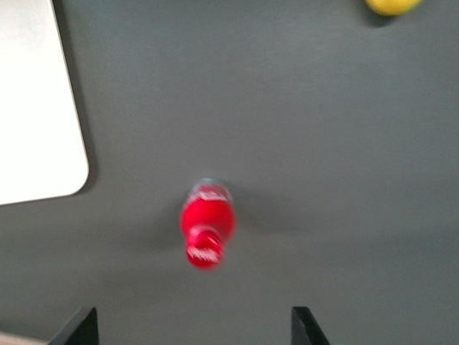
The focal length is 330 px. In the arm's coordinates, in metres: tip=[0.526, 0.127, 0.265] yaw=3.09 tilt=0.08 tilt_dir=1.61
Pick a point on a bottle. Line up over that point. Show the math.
Bottle: at (208, 222)
Going straight down, the gripper lands at: (198, 245)
Error right in the picture ≈ 0.007 m
Error up in the picture ≈ 0.010 m
Picture right, in the arm's axes = (cos(yaw), sin(yaw)) = (cos(3.09), sin(3.09)) = (-0.999, 0.052)
Picture up, in the arm's axes = (-sin(yaw), cos(yaw)) = (-0.052, -0.999)
Move = error right × picture right + error up × picture up = 0.007 × (-0.999, 0.052) + 0.010 × (-0.052, -0.999) = (-0.008, -0.010) m
Goal = tip + move = (0.526, 0.127) + (-0.008, -0.010) = (0.518, 0.117) m
Length of the move = √((-0.008)² + (-0.010)²) = 0.013 m
Lined up before moving (within 0.02 m)? 0.013 < 0.02, so yes
